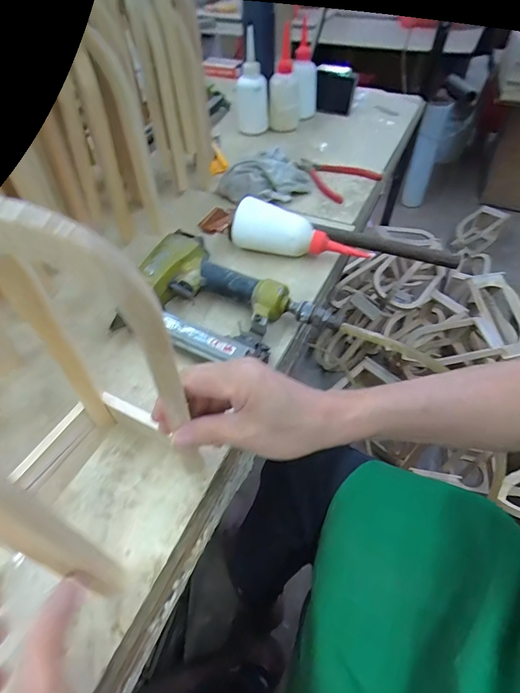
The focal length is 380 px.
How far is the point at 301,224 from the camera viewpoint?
50.3 cm

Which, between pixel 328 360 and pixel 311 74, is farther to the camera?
pixel 328 360

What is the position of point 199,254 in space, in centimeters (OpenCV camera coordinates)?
(-7.3, -11.1, 46.2)

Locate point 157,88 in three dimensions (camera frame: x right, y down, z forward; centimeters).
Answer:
(-13.9, -35.1, 52.3)

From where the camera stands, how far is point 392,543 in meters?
0.407

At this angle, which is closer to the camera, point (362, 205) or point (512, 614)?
point (512, 614)

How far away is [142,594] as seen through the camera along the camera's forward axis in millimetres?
272

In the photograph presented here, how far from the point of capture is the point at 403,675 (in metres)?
0.329

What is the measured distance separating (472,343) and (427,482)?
851mm

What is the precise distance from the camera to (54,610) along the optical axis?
0.194 metres

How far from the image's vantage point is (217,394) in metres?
0.259

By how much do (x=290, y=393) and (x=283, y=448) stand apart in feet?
0.126

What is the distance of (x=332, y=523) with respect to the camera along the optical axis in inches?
16.78

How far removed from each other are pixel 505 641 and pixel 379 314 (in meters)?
0.878

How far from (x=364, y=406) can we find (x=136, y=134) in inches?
16.94

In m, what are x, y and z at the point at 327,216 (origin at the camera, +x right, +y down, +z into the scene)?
(0.105, -0.202, 0.599)

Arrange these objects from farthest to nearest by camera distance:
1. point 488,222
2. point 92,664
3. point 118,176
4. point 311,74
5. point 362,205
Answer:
point 488,222, point 311,74, point 362,205, point 118,176, point 92,664

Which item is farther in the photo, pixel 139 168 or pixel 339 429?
pixel 139 168

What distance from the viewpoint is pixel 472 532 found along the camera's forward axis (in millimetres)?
397

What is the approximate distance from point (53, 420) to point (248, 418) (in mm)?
227

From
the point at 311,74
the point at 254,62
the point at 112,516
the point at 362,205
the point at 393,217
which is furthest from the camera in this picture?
the point at 393,217

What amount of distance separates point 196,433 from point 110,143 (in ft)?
1.236

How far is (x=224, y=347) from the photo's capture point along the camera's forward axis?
39.2cm
